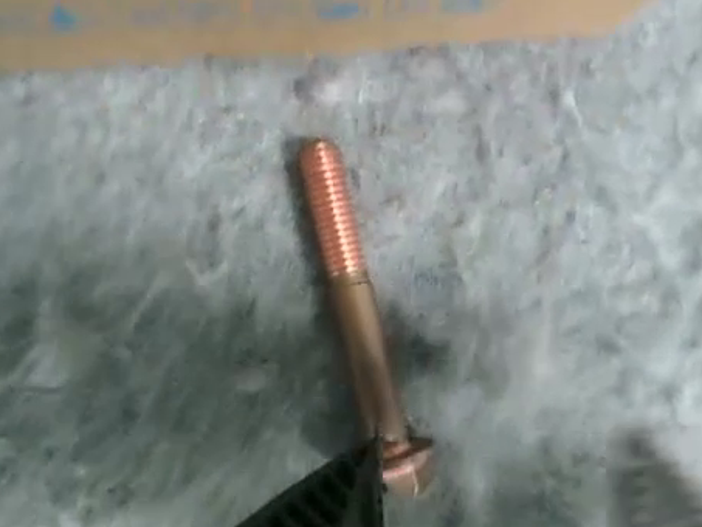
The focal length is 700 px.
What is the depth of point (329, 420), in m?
0.152
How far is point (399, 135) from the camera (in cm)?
14.9
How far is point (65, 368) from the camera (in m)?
0.144
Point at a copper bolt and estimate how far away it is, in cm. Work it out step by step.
Pixel: (323, 169)
Edges: (305, 143), (417, 495)
Apparent span = √((417 − 305)² + (495 − 143)²) = 369 px
Actual span ≈ 7.6 cm
Depth = focal length × actual span ÷ apparent span = 700 × 7.6 ÷ 369 = 14.4 cm
